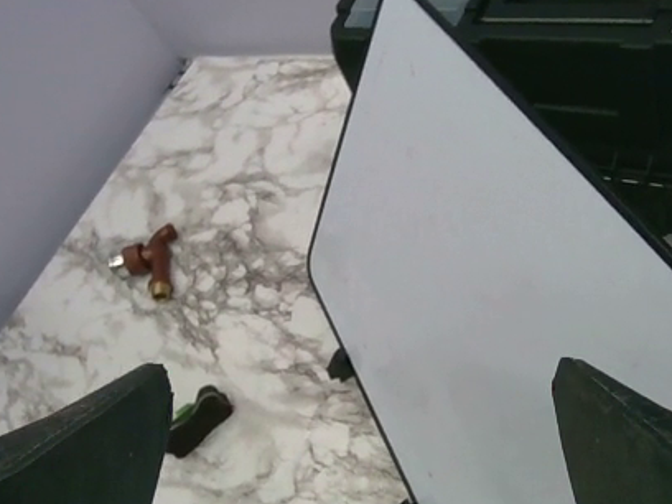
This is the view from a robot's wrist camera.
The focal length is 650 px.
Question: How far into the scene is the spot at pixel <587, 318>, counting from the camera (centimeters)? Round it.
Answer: 31 cm

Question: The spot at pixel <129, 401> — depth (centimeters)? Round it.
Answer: 13 cm

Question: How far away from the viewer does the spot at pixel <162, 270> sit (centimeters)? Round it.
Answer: 77 cm

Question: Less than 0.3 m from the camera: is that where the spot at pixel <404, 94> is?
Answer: no

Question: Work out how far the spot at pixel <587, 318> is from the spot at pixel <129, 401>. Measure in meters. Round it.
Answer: 0.25 m

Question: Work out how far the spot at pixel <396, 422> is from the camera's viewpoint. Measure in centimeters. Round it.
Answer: 51 cm

